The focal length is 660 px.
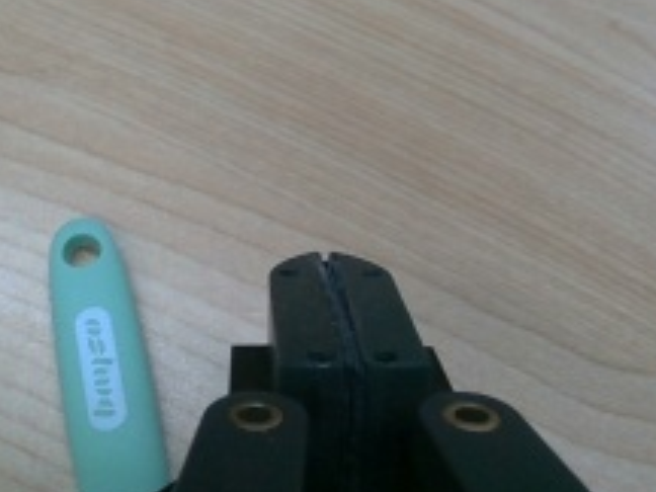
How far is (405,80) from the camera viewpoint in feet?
0.57

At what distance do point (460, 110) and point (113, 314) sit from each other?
10.0cm

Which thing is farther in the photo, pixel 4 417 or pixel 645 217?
pixel 645 217

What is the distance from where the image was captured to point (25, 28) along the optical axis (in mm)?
166

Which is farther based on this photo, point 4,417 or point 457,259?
point 457,259

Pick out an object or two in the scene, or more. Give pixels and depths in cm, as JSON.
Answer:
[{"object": "mint-green plastic utensil handle", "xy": [101, 365], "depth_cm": 12.4}]

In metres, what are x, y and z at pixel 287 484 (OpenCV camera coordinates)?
(-0.004, 0.022, 0.060)

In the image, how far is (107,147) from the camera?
0.15m

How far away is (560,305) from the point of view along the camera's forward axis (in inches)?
6.05

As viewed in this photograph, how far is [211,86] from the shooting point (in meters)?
0.17

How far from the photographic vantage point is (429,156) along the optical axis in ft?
0.54

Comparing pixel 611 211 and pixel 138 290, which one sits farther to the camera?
pixel 611 211

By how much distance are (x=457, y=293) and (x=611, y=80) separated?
0.08 metres

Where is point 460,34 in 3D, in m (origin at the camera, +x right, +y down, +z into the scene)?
(0.035, -0.057, 0.185)

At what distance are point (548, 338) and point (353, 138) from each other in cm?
6.5

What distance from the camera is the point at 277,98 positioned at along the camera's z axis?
0.548ft

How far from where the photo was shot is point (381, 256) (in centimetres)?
15.2

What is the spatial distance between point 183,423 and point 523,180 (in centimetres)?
9.9
